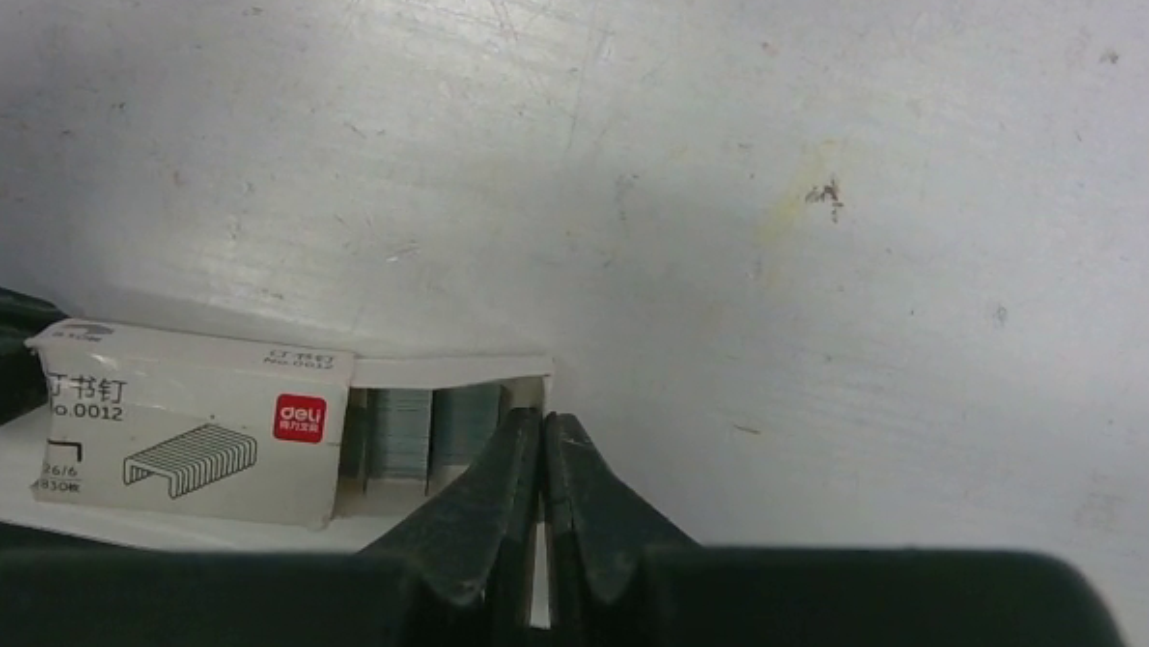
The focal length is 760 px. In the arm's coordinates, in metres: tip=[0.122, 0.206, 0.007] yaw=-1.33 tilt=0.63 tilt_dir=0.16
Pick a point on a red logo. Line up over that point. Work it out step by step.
Red logo: at (300, 412)
Going straight down, the gripper lands at: (539, 415)
Error right in the image: about -0.043 m
Error up in the image: about 0.008 m
Image right, in the arm's axes = (cos(yaw), sin(yaw)) = (cos(-1.33), sin(-1.33)) = (0.238, -0.971)
Image up, in the arm's axes = (-sin(yaw), cos(yaw)) = (0.971, 0.238)
Move = error right * image right + error up * image up = -0.043 * (0.238, -0.971) + 0.008 * (0.971, 0.238) = (-0.002, 0.044) m
Goal = tip + move = (0.122, 0.206) + (-0.002, 0.044) = (0.120, 0.250) m
Distance to move = sqrt((-0.002)^2 + 0.044^2) = 0.044 m
Lined up already (within 0.02 m)? 0.044 >= 0.02, so no
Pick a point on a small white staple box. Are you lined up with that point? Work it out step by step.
Small white staple box: at (176, 421)
Going straight down, the gripper lands at: (539, 415)
Error right in the image: about -0.064 m
Error up in the image: about 0.007 m
Image right, in the arm's axes = (cos(yaw), sin(yaw)) = (cos(-1.33), sin(-1.33)) = (0.238, -0.971)
Image up, in the arm's axes = (-sin(yaw), cos(yaw)) = (0.971, 0.238)
Move = error right * image right + error up * image up = -0.064 * (0.238, -0.971) + 0.007 * (0.971, 0.238) = (-0.008, 0.064) m
Goal = tip + move = (0.122, 0.206) + (-0.008, 0.064) = (0.114, 0.270) m
Distance to move = sqrt((-0.008)^2 + 0.064^2) = 0.064 m
Lined up (within 0.02 m)? 0.064 >= 0.02, so no
